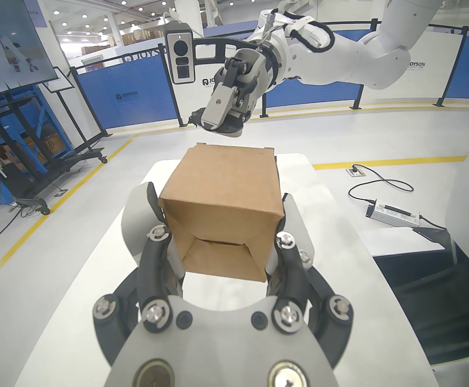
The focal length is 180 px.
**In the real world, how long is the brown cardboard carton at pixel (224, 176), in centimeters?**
10.8

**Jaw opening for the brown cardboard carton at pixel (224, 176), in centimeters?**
7.5

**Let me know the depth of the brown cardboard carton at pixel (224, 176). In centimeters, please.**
12.6

